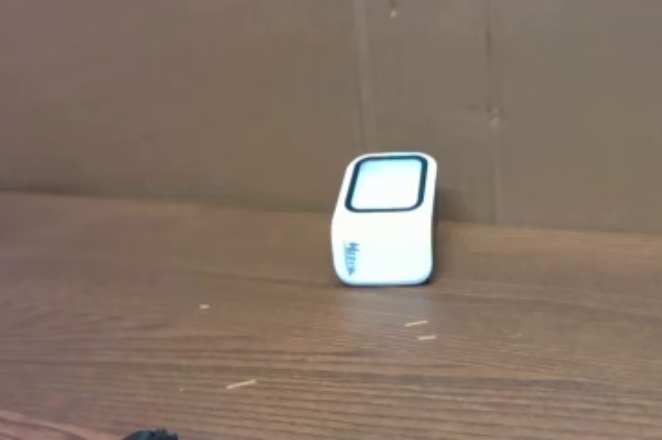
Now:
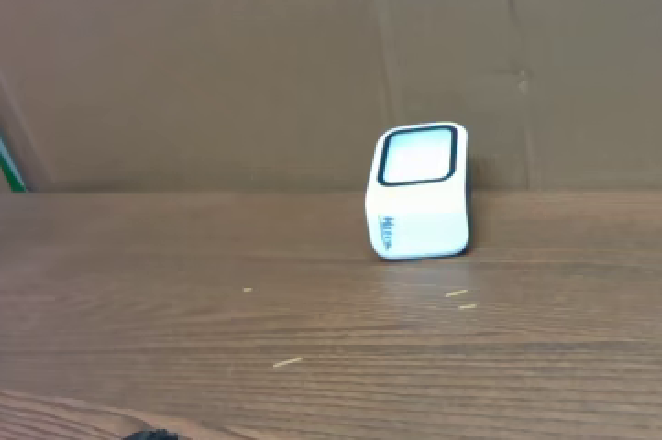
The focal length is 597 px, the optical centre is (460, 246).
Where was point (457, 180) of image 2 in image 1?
[424, 211]
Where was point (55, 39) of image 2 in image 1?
[22, 36]
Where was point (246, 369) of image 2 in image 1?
[197, 389]
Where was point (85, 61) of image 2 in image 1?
[51, 61]
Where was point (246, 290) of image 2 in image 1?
[203, 307]
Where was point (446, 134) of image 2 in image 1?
[416, 164]
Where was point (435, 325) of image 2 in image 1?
[393, 354]
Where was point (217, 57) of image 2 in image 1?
[190, 69]
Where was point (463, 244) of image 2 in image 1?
[426, 275]
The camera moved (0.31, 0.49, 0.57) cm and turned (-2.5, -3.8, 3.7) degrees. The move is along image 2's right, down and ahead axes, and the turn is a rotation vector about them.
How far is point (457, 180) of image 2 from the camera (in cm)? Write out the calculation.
In image 1: (424, 211)
Lens distortion: small
Corrected for the turn = (424, 211) rotated by (2.5, 3.8, -3.7) degrees = (461, 186)
Parallax in y = 186 − 180 = 6 px, too small to triangulate
Depth ≈ 52.5 cm
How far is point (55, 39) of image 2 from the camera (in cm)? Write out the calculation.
In image 1: (22, 36)
Lens distortion: small
Corrected for the turn = (22, 36) rotated by (2.5, 3.8, -3.7) degrees = (61, 43)
Parallax in x = 61 − 55 = 6 px, too small to triangulate
Depth ≈ 79.6 cm
